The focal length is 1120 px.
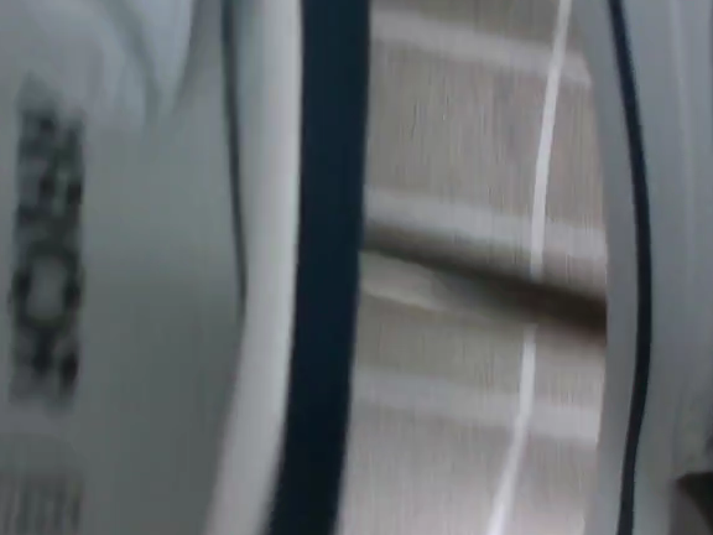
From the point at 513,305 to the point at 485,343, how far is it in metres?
0.011

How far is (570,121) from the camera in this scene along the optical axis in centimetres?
27.0

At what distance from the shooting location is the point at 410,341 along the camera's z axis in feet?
0.834

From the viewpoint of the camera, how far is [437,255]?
25.9cm

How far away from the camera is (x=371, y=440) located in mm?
249

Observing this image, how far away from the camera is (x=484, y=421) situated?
255 millimetres

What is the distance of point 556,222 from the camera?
10.45 inches

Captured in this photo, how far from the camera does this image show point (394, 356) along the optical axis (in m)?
0.253

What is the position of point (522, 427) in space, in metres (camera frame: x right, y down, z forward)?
(0.038, 0.037, 0.256)

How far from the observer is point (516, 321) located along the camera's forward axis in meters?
0.260

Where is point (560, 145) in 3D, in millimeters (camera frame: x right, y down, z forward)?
(48, -29, 269)

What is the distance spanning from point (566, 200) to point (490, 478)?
0.068m

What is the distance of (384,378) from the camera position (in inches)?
9.91

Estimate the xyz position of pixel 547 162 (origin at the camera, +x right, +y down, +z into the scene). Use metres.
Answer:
(0.045, -0.025, 0.267)
